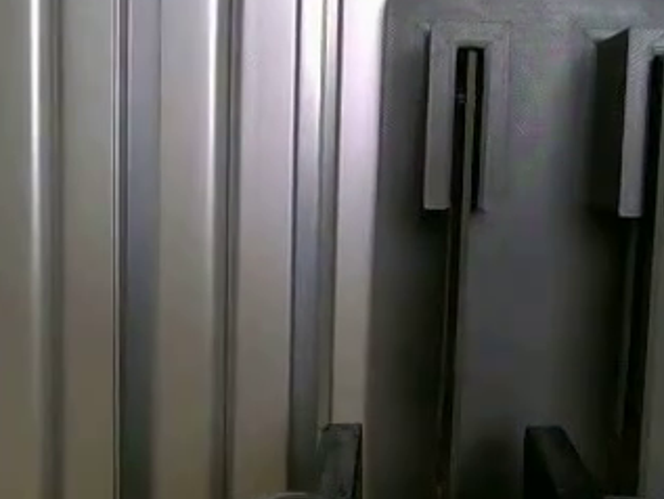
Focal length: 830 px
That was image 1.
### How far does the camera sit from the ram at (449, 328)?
About 17.5 centimetres.

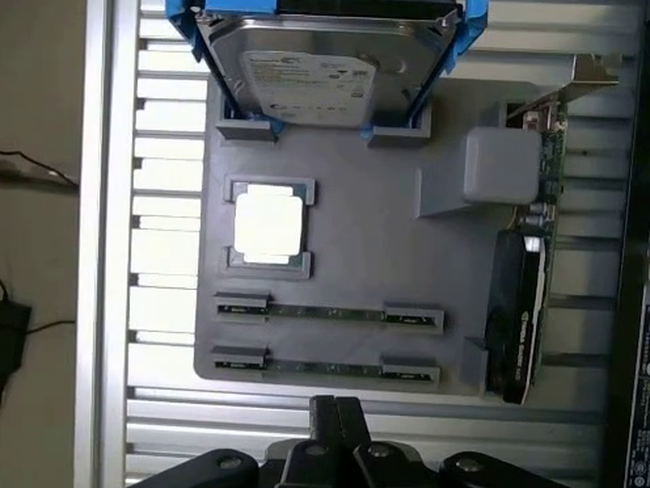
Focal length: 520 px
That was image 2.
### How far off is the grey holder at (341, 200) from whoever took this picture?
About 34.0 centimetres.

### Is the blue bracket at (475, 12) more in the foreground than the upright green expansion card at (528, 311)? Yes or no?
Yes.

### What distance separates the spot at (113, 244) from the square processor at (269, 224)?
About 11.4 centimetres.

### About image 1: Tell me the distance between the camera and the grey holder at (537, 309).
About 17.5 centimetres.

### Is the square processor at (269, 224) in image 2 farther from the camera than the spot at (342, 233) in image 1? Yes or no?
Yes.

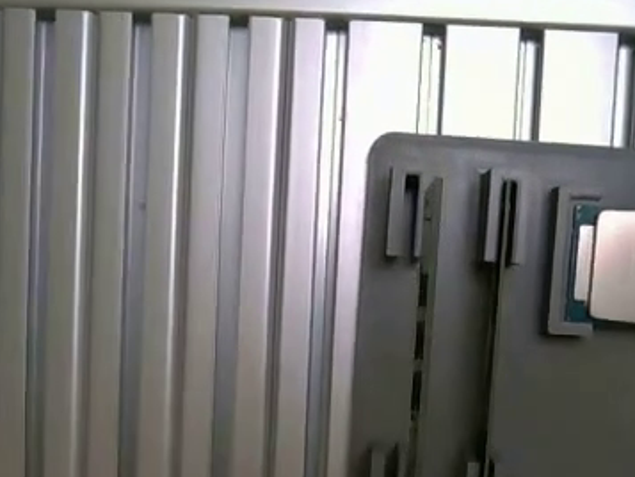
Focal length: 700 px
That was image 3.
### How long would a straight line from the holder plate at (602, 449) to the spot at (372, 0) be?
About 20.4 centimetres.

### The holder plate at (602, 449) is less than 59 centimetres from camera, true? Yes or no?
Yes.

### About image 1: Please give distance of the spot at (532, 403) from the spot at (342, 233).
About 5.5 centimetres.

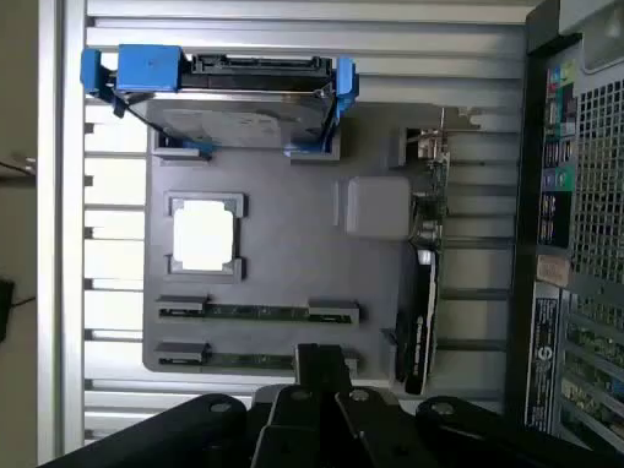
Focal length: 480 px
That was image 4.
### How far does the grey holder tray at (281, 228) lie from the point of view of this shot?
About 35.6 centimetres.

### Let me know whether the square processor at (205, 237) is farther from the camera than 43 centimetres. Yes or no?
No.

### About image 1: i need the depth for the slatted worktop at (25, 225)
About 19.0 centimetres.

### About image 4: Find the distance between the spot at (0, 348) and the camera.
About 122.4 centimetres.

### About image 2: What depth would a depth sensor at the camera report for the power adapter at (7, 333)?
About 119.7 centimetres.

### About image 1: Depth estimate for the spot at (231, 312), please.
About 18.9 centimetres.

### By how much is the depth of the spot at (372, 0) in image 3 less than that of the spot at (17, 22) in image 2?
90.7 centimetres.

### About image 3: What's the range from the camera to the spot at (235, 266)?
About 29.4 centimetres.

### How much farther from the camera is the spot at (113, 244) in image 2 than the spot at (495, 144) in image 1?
19.3 centimetres.

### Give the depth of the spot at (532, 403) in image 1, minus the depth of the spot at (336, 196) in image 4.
-18.0 centimetres.

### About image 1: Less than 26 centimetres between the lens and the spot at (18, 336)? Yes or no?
Yes.

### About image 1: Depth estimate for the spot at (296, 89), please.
About 18.2 centimetres.

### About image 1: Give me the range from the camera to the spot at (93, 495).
About 19.6 centimetres.

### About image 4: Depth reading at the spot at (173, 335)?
About 35.9 centimetres.

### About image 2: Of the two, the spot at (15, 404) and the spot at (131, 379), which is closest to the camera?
The spot at (131, 379).

